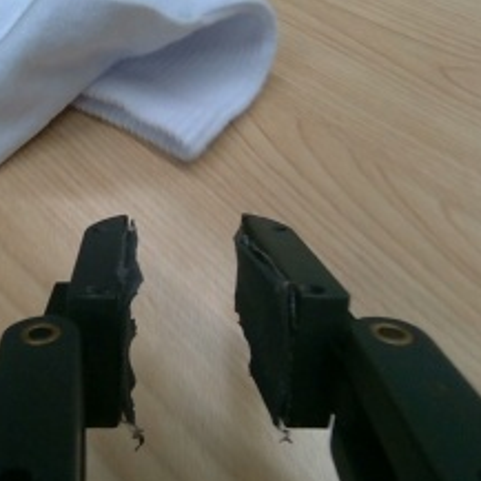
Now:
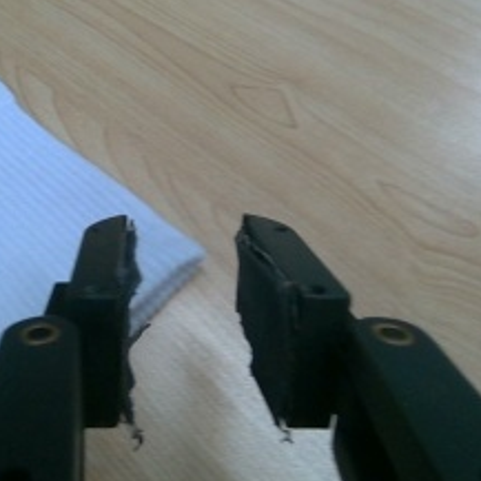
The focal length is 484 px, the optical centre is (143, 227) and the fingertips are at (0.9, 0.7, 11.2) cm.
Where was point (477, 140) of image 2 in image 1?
out of view
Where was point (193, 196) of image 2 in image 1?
[416, 192]
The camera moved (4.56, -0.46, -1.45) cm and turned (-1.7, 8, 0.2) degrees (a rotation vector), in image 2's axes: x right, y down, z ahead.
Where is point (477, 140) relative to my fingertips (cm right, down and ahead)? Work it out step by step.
Same point in image 1: out of view, so can't triangulate
Depth by eye ~ 18.3 cm
Right of the camera ~ 12.8 cm
Down from the camera ~ -3.3 cm
From the fingertips = (right, down, depth) - fingertips = (12.8, -3.3, 18.3) - (0.9, 0.7, 11.2) = (11.9, -4.0, 7.1) cm
Is that point where the fingertips would close? no
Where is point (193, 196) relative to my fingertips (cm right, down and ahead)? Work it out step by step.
Same point in image 1: (416, 192)
Lens distortion: small
Without the rotation = (416, 192) rotated by (1.7, -8, -0.2) degrees = (333, 179)
Disparity in x = 333 - 193 = 140 px
Pixels from centre = 333 - 143 = 190 px
Depth = (focal length * move right - pixels from centre * move ahead) / disparity = (484 * 4.56 - 190 * (-1.45)) / 140 = (2207.04 - (-275.5)) / 140 = 2482.54 / 140 = 17.7 cm
Right of the camera = (x - centre x) * depth / focal length = (193 - 143) * 17.7 / 484 = 1.8 cm
Down from the camera = (y - centre y) * depth / focal length = (196 - 227) * 17.7 / 484 = -1.1 cm
From the fingertips = (right, down, depth) - fingertips = (1.8, -1.1, 17.7) - (0.9, 0.7, 11.2) = (0.9, -1.8, 6.5) cm
Is that point where the fingertips would close? no
